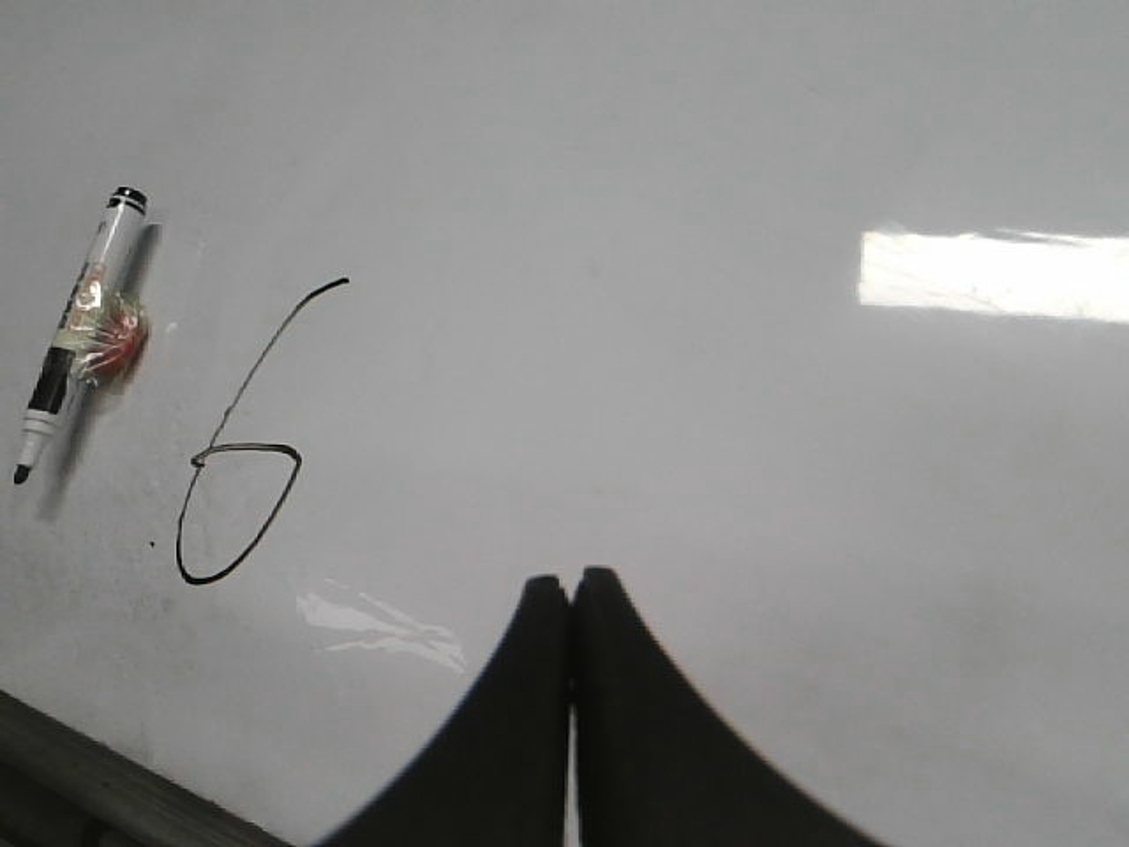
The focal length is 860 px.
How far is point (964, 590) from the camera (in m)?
0.22
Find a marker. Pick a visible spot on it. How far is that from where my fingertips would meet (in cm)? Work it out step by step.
Where the fingertips would meet: at (576, 639), depth ≈ 11.7 cm
Marker: at (119, 228), depth ≈ 39.5 cm
Ahead = object depth − fingertip depth = 39.5 − 11.7 = 27.8 cm
Right of the fingertips ≈ -20.6 cm
Down from the fingertips ≈ -11.2 cm
Total distance = √(ahead² + right² + down²) = √(27.8² + (-20.6)² + (-11.2)²) = 36.4 cm
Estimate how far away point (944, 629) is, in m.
0.22
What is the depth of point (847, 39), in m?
0.29
